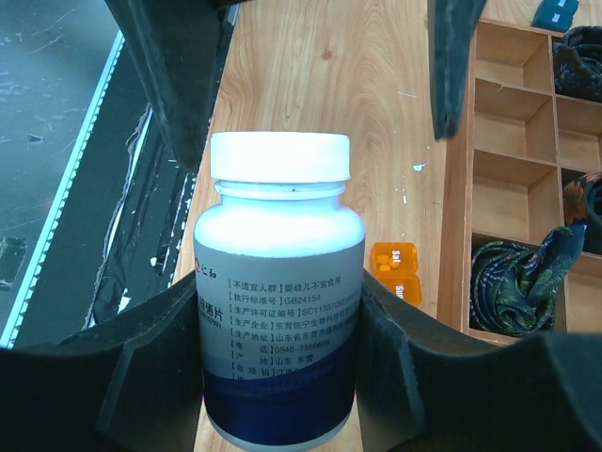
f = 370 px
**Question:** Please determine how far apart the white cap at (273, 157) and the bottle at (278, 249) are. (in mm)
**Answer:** Roughly 22mm.

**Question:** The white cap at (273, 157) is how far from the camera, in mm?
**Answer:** Roughly 88mm.

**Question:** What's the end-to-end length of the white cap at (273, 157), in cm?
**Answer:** Roughly 3.7cm.

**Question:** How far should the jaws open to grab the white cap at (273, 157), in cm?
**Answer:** Roughly 1.2cm.

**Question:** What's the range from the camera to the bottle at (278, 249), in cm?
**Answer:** Roughly 8.8cm.

